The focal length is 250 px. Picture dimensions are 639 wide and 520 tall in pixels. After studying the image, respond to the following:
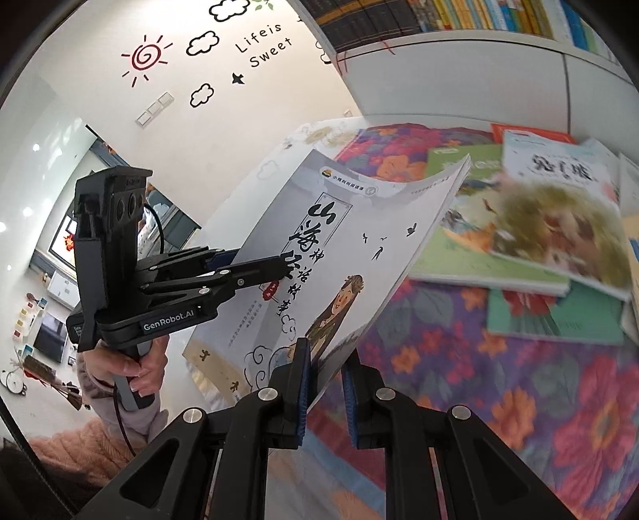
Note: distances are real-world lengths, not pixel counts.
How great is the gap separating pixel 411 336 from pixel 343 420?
0.298 ft

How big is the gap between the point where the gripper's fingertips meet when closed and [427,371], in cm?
9.9

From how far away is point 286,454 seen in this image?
0.187 meters

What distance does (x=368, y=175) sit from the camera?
33.5 cm

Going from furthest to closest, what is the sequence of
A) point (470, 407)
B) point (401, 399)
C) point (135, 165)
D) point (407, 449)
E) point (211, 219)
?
point (135, 165) → point (211, 219) → point (470, 407) → point (401, 399) → point (407, 449)

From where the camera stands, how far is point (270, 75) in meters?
1.218

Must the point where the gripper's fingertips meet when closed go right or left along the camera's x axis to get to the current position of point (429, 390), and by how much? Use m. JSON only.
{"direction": "right", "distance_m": 0.082}

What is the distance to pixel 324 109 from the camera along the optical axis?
1.592 meters

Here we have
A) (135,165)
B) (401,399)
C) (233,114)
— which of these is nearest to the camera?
(401,399)

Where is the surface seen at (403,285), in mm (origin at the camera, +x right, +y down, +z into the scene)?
(76, 2, 222)

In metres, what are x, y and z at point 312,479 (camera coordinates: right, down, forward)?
(-0.008, 0.170, 0.164)

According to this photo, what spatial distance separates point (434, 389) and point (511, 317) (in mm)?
84

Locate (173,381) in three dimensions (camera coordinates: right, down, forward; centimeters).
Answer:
(-24.6, 16.1, 32.9)

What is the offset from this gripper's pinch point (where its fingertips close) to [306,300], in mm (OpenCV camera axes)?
(-11, -26, 23)

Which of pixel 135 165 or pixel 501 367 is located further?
pixel 135 165

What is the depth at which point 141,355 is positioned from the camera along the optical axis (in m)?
0.142

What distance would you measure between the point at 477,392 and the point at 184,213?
5.337 ft

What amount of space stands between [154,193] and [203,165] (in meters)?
0.463

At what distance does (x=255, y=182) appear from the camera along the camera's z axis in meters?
0.579

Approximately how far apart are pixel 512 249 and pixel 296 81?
1.904 metres

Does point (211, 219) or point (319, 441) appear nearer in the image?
point (319, 441)

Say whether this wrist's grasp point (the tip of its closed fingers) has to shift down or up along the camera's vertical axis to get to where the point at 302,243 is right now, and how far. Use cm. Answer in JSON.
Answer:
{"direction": "up", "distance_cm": 6.4}

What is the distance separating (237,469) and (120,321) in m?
0.111

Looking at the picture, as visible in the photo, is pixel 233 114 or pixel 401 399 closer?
pixel 401 399

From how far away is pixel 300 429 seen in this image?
6.7 centimetres

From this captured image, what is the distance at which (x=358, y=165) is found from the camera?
1.178 feet

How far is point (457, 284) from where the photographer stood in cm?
19.3
